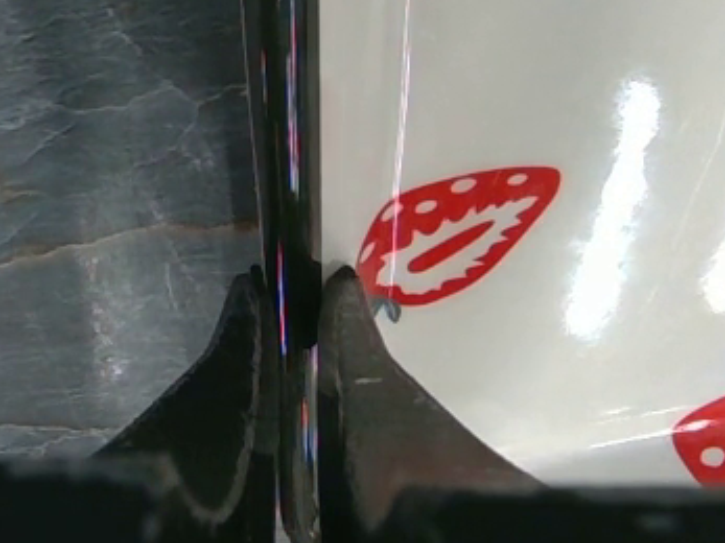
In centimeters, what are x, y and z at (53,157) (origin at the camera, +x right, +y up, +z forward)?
(-4.6, 1.7, 13.1)

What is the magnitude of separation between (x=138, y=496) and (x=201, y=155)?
0.107m

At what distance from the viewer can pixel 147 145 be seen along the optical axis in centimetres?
13.3

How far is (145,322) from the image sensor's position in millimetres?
164

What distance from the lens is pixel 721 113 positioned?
152 mm

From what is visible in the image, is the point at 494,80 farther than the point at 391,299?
No

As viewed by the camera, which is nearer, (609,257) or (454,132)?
(454,132)

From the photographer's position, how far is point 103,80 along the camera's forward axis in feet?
0.401

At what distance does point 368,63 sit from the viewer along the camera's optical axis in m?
0.128

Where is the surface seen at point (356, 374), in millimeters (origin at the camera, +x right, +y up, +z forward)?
(-1, -11, 102)

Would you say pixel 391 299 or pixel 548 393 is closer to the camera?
pixel 391 299

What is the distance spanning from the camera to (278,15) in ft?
0.380

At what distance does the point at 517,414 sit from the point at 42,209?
0.381 feet

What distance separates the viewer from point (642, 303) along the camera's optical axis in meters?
0.187

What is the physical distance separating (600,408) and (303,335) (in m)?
0.112

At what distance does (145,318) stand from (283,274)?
36 millimetres

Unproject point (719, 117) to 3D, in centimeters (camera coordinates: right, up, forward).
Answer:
(5.9, 2.6, 15.2)

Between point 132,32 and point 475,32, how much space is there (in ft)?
0.157

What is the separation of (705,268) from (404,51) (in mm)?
88

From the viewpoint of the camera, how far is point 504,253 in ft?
0.541

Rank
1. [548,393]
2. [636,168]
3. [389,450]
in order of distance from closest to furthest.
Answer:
[389,450] < [636,168] < [548,393]

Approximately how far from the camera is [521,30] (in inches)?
5.09

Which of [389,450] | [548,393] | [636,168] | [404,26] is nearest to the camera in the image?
[389,450]
